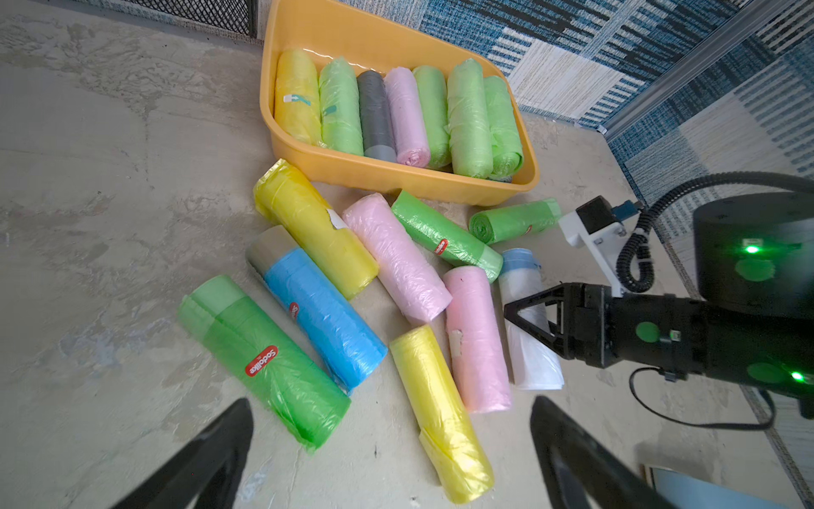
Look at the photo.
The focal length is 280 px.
Q: Need to move the gripper toward the pink roll located at (476, 350) — which way sideways should it go?
A: right
Q: When the pink roll located at (476, 350) is moved to the bright green roll located at (496, 225), is the motion up or down in the image?
A: up
Q: With the gripper not moving, is it right or left that the bright green roll located at (496, 225) must go in the image to align with it?
A: left
Q: Does a forward translation of 0.4 metres carry the gripper's fingertips past the point level with the bright green roll located at (496, 225)? (yes/no)
A: yes
